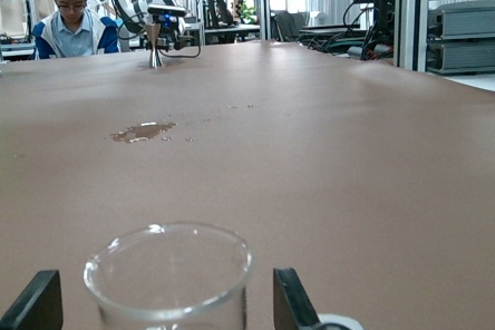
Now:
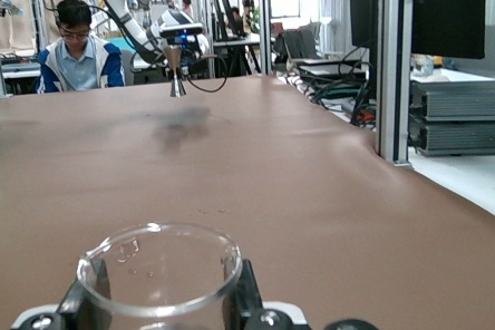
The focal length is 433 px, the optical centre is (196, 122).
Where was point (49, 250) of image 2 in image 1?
[80, 132]
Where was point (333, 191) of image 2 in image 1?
[359, 91]
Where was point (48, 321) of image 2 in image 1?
on the gripper
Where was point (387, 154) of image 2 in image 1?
[406, 68]
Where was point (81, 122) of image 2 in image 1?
[86, 71]
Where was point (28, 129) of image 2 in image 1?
[32, 77]
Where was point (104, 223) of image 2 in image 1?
[131, 116]
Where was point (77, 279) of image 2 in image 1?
on the gripper
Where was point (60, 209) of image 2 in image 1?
[83, 112]
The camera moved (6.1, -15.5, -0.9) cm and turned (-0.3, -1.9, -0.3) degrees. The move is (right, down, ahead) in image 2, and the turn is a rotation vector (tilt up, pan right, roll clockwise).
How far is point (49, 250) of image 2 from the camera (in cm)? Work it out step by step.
Same point in image 1: (80, 132)
Lens distortion: small
Corrected for the turn = (80, 132) rotated by (0.3, 1.9, 0.3) degrees = (95, 129)
Shift in y = 129 - 250 = -121 px
Pixels from centre = 129 - 122 = 7 px
Depth = (focal length * move down - pixels from centre * move ahead) / shift = (433 * (-15.5) - 7 * (-0.9)) / (-121) = (-6711.5 - (-6.3)) / (-121) = -6705.2 / (-121) = 55.4 cm
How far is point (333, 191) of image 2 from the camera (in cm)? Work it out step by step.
Same point in image 1: (359, 91)
Lens distortion: small
Corrected for the turn = (359, 91) rotated by (0.3, 1.9, 0.3) degrees = (376, 89)
Shift in y = 89 - 191 = -102 px
Pixels from centre = 89 - 122 = -33 px
Depth = (focal length * move down - pixels from centre * move ahead) / shift = (433 * (-15.5) - (-33) * (-0.9)) / (-102) = (-6711.5 - 29.7) / (-102) = -6741.2 / (-102) = 66.1 cm
